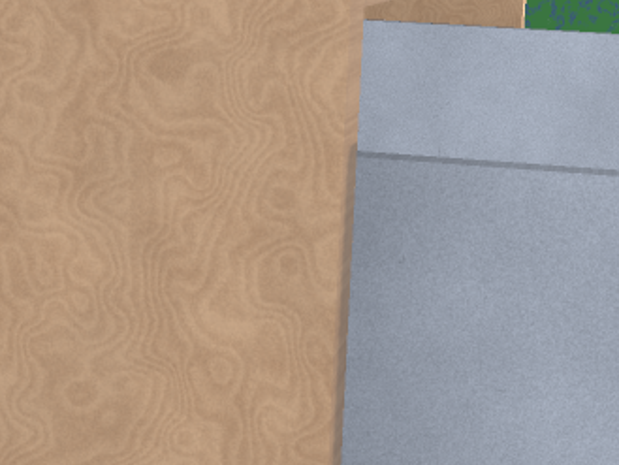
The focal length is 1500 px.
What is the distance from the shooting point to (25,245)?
0.916 feet

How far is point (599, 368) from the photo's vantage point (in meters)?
0.285

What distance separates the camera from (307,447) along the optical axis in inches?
10.84

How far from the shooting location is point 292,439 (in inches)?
10.85
